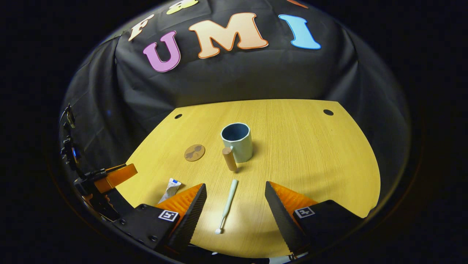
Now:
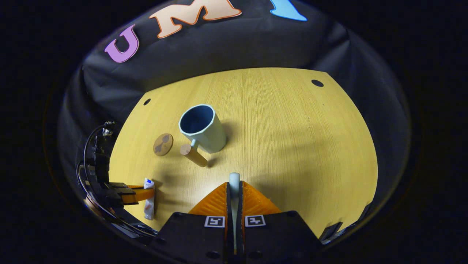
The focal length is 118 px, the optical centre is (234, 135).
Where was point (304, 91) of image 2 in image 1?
[316, 119]
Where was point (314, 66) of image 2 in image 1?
[326, 96]
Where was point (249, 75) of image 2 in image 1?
[272, 105]
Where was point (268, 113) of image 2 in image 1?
[287, 136]
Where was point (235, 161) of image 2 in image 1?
[258, 170]
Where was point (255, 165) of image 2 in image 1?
[274, 173]
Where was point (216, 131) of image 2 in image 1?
[249, 144]
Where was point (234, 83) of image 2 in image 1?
[259, 111]
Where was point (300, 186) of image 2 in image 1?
[310, 192]
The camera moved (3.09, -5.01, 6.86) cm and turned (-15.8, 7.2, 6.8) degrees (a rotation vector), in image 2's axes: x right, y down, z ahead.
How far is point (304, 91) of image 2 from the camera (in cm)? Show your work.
Match in image 1: (316, 119)
Lens distortion: too large to triangulate
Depth: about 33.1 cm
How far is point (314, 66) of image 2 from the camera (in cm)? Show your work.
Match in image 1: (326, 96)
Lens distortion: too large to triangulate
Depth: about 39.0 cm
